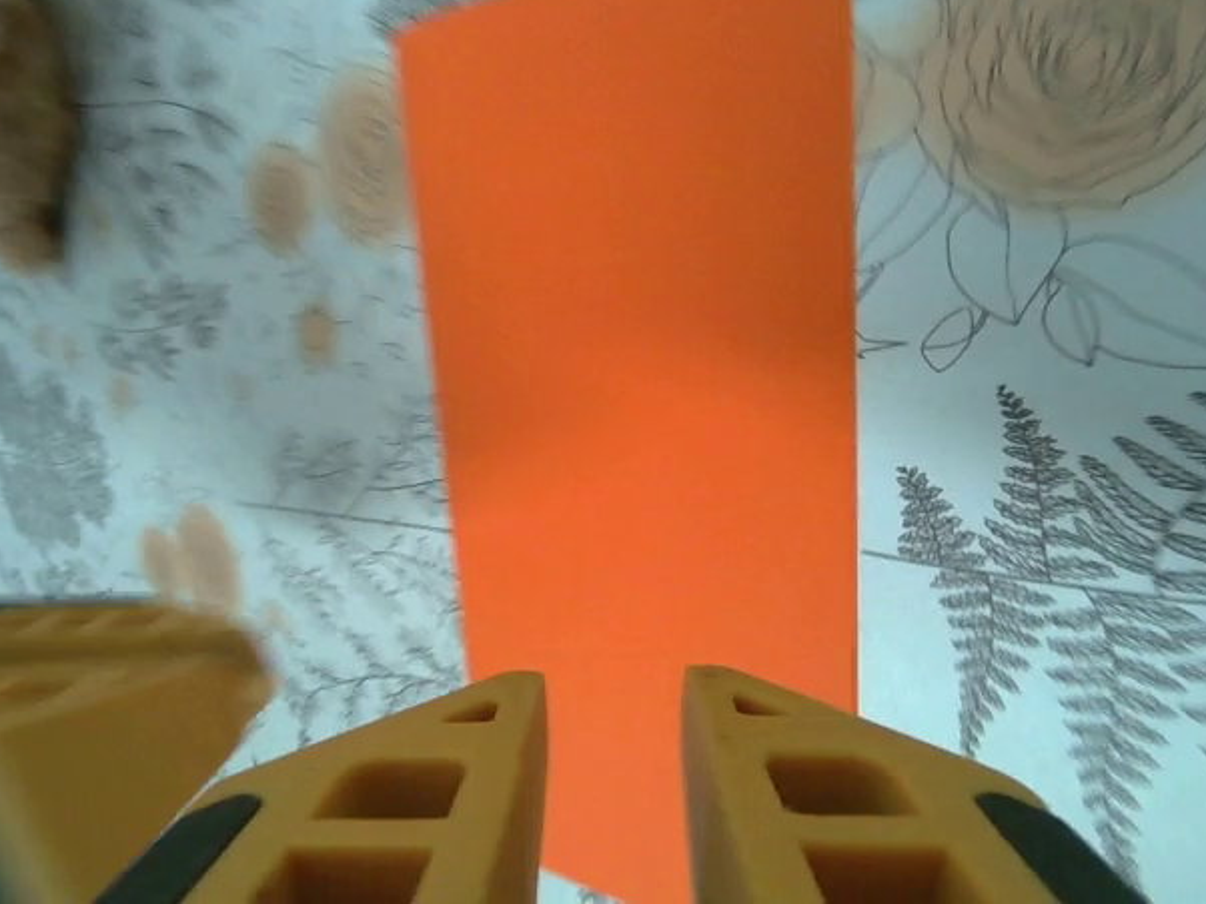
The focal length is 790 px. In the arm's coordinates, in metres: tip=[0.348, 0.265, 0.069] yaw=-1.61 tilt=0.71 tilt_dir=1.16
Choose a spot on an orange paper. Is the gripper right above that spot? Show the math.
Orange paper: at (630, 127)
Spot straight below the gripper: (818, 562)
Offset right in the image ≈ -0.040 m
Offset up in the image ≈ 0.074 m
Image right, in the arm's axes = (cos(yaw), sin(yaw)) = (cos(-1.61), sin(-1.61)) = (-0.039, -0.999)
Image up, in the arm's axes = (-sin(yaw), cos(yaw)) = (0.999, -0.039)
Move = offset right × image right + offset up × image up = -0.040 × (-0.039, -0.999) + 0.074 × (0.999, -0.039) = (0.075, 0.037) m
Target = tip + move = (0.348, 0.265) + (0.075, 0.037) = (0.423, 0.302) m
Length of the move = √(0.075² + 0.037²) = 0.084 m
Lined up (within 0.02 m)? 0.084 ≥ 0.02, so no
